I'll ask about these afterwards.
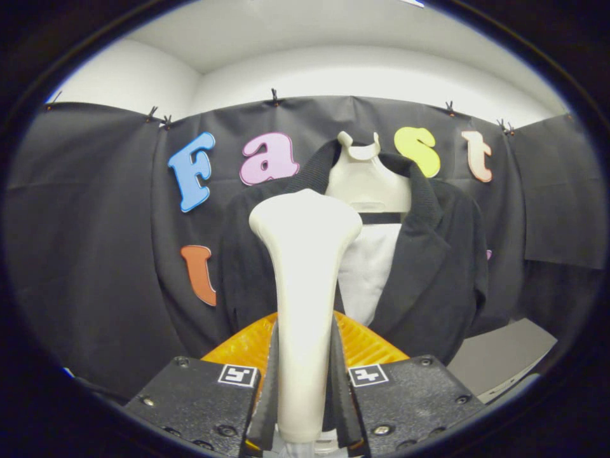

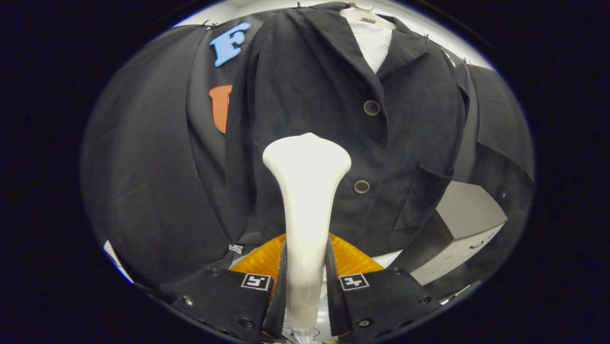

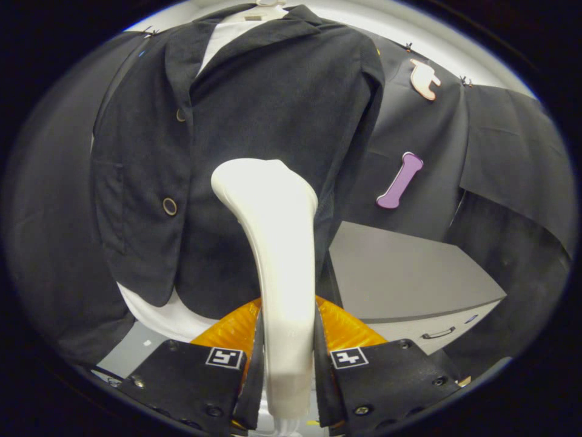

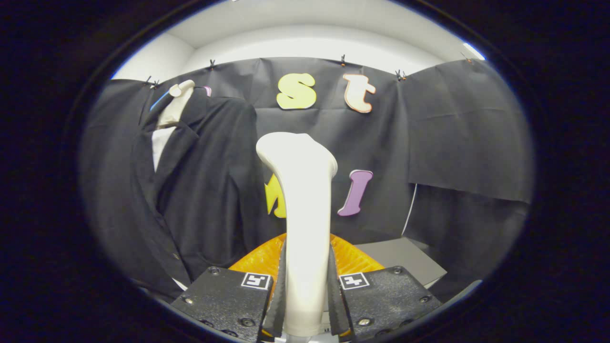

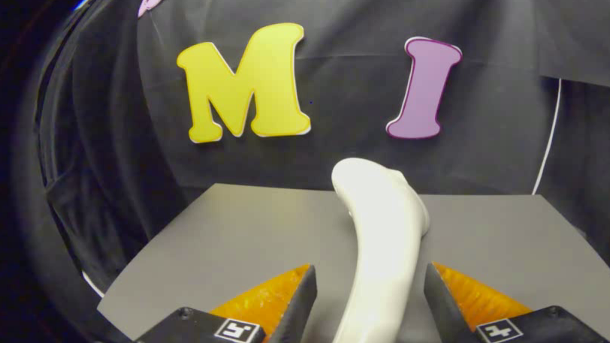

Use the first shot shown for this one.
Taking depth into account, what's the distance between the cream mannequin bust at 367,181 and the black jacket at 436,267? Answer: Around 6.2in
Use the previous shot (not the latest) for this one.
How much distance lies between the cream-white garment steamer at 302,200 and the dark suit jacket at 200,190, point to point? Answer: Around 8.6in
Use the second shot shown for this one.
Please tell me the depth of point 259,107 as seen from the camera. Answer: Around 7.8in
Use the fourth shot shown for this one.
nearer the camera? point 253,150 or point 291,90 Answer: Point 253,150
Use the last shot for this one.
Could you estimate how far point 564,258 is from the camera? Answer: Around 4.9in
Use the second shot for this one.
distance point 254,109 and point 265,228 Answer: Around 9.9in
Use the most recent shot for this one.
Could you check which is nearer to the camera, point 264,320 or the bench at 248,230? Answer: Point 264,320
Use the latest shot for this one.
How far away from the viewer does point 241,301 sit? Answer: Around 4.1in
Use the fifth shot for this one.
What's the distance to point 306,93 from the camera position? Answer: Around 21.6in
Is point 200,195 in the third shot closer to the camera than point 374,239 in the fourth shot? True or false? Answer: True
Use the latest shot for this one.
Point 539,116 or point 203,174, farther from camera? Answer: Point 203,174
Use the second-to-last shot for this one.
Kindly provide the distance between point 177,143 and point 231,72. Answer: Around 29.0in
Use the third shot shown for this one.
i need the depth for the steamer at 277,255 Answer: Around 4.8in
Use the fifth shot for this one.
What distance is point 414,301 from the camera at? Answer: Around 5.8in
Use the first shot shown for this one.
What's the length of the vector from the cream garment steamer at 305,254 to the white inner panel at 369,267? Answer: Around 5.6in
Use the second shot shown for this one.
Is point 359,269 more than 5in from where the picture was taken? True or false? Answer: False
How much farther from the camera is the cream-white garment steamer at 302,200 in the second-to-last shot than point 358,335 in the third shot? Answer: 1.5in
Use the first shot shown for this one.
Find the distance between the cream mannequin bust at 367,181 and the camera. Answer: Around 10.5in
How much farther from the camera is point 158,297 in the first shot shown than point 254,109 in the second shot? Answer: 19.0in
